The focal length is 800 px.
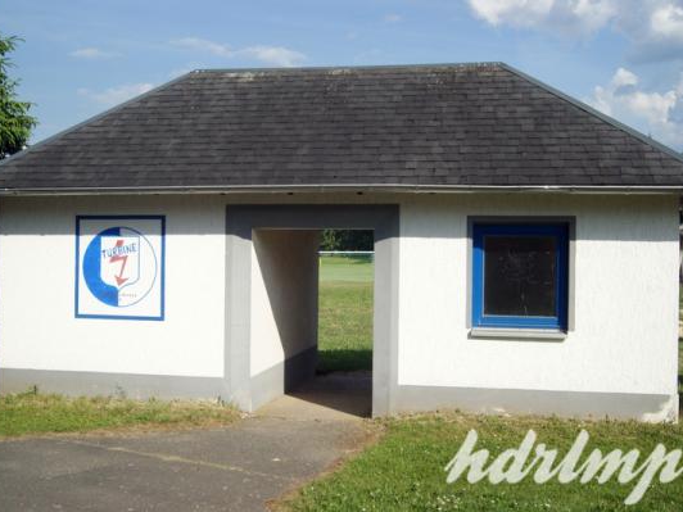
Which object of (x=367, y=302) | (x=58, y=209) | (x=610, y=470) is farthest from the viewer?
(x=367, y=302)

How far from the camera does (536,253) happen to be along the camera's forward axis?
10236mm

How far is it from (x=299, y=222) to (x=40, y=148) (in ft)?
13.7

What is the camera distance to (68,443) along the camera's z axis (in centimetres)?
891

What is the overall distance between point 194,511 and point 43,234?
233 inches

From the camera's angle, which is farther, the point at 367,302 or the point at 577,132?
the point at 367,302

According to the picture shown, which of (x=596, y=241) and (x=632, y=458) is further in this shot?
(x=596, y=241)

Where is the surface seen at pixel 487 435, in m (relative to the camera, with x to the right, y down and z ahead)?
(1.66, 2.05, 9.19)

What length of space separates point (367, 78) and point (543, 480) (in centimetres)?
705

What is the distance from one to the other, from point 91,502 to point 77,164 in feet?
18.5

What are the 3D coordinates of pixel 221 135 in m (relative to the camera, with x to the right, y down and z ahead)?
(-1.71, -1.72, 11.40)

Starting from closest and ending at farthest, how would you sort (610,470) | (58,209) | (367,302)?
(610,470) → (58,209) → (367,302)

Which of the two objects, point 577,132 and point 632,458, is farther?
point 577,132

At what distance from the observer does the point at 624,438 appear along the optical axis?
9091 mm

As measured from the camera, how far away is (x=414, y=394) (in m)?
10.3

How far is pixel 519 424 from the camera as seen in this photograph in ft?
31.9

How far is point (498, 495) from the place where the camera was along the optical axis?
22.8 ft

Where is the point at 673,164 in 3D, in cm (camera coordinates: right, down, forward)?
(402, -111, 980)

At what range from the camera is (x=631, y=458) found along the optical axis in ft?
27.1

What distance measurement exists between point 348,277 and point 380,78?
3394 centimetres

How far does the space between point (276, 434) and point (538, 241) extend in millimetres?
4052

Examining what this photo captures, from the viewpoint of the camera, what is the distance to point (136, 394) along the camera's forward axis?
10894mm

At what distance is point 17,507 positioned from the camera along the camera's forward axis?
21.9 feet
